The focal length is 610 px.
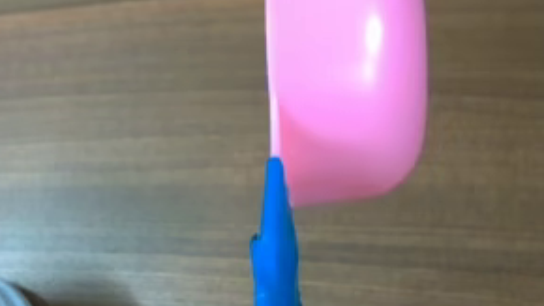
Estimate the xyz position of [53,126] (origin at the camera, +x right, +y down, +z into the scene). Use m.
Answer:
(-0.175, -0.020, 0.495)

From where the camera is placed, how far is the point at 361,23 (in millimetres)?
124

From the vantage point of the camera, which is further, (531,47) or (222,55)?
(222,55)

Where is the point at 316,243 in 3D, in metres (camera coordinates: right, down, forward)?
(0.029, 0.059, 0.393)

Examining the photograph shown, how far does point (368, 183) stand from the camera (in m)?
0.135

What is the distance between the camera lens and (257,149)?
1.434 feet

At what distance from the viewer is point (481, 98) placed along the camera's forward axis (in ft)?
1.350

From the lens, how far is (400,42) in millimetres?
125

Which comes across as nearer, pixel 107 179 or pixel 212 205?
pixel 212 205

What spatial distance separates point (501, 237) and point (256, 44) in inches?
9.27

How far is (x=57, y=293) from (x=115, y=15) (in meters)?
0.244

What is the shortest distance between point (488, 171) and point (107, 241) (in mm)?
264

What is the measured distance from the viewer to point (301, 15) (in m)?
0.127

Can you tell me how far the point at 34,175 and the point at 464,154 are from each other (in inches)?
12.65

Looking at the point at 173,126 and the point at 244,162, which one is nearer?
the point at 244,162

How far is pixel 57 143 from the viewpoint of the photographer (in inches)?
19.13

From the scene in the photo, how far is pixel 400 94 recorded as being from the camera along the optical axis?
0.411ft

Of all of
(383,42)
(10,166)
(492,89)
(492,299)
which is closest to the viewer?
(383,42)

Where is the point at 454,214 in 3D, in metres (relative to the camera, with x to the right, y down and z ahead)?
(0.116, 0.039, 0.379)

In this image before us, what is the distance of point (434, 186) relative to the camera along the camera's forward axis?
390mm

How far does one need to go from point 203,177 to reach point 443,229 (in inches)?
6.72

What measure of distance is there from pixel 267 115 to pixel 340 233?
109mm

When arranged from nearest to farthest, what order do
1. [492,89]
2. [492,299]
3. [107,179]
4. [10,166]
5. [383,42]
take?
[383,42]
[492,299]
[492,89]
[107,179]
[10,166]
